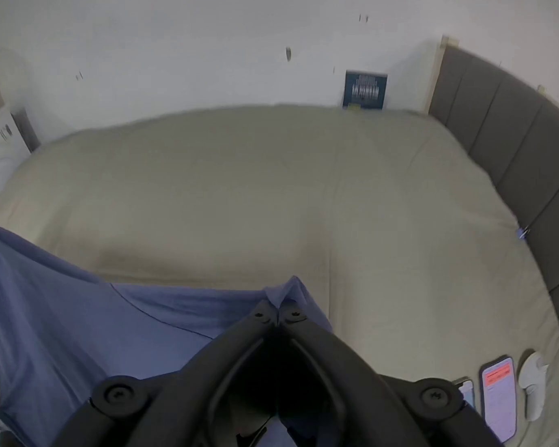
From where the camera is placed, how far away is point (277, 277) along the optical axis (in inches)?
14.87

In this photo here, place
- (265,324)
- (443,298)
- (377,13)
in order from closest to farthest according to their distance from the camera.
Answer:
(265,324) → (443,298) → (377,13)

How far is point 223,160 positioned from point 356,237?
40.2 centimetres

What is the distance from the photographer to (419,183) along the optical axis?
1.637 ft

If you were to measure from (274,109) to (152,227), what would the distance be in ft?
2.13

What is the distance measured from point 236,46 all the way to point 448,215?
2.825 feet

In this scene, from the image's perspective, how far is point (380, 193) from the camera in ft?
1.60

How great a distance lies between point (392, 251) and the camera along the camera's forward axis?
39.3 cm

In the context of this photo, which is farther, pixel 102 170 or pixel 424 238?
pixel 102 170

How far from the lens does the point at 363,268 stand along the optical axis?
37.8cm

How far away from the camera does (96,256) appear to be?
0.40 meters

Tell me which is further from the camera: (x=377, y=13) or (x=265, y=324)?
(x=377, y=13)

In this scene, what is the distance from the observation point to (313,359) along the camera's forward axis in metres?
0.07

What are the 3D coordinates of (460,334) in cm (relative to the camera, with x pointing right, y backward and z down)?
(29.9, -27.8, 19.2)

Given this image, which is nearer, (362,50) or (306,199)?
(306,199)

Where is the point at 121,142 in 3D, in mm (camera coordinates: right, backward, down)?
(-632, -740, -310)

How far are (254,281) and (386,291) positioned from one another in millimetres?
219

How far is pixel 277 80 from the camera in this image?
0.77m

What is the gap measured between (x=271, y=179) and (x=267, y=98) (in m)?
0.48

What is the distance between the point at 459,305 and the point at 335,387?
0.40 metres

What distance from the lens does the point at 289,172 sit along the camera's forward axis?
550 millimetres

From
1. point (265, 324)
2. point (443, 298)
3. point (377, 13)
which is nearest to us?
point (265, 324)

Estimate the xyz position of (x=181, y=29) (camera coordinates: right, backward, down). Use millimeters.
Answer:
(-367, -591, -705)
